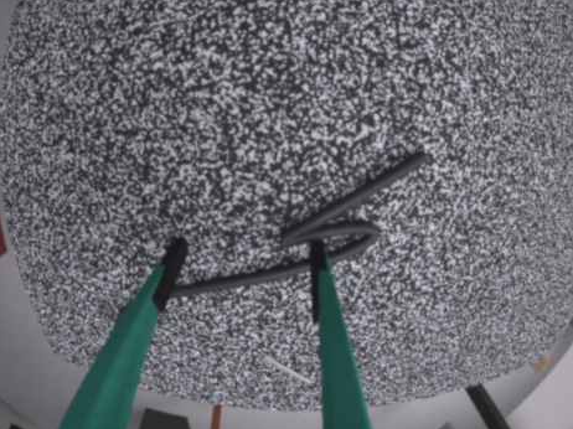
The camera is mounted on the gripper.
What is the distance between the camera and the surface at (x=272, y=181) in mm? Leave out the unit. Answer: 115
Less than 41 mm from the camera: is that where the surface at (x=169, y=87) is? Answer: no
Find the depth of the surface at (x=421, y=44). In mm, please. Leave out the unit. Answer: 94
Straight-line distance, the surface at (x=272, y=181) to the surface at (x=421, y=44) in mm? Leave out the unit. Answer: 96
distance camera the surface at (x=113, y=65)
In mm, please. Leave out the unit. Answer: 90
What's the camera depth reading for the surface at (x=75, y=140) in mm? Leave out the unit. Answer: 101
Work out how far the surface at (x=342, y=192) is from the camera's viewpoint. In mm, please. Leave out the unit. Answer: 119
